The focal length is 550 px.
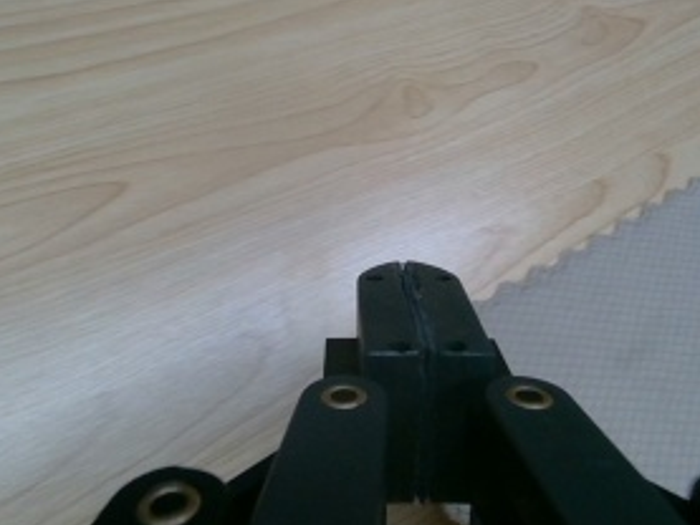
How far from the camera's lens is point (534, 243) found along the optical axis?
18.3cm

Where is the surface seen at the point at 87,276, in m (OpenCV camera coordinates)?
(-0.073, 0.004, 0.153)

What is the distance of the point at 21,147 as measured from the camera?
0.17m

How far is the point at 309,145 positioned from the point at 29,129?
8.8cm

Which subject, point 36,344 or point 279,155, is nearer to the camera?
point 36,344

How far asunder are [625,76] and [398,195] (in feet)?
0.40

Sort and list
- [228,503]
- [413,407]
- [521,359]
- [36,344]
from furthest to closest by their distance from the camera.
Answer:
1. [521,359]
2. [36,344]
3. [413,407]
4. [228,503]

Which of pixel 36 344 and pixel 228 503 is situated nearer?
pixel 228 503

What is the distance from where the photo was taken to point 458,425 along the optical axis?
8.4cm

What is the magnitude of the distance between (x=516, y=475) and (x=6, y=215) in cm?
15.5

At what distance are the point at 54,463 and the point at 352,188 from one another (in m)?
0.11

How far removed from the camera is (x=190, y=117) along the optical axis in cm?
18.3

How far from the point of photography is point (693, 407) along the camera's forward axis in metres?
0.16

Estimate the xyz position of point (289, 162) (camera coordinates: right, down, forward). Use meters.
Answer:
(-0.020, -0.033, 0.181)

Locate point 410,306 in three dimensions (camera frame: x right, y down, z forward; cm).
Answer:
(1.1, 0.8, 10.2)

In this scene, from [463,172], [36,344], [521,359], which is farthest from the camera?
[463,172]

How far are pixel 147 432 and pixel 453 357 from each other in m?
0.09

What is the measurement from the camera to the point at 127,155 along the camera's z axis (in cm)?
17.3

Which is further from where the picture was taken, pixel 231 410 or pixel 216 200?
pixel 216 200

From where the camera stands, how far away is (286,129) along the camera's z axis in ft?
0.61

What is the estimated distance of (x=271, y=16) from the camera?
0.21 metres

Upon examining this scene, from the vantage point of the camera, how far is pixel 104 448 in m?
0.13
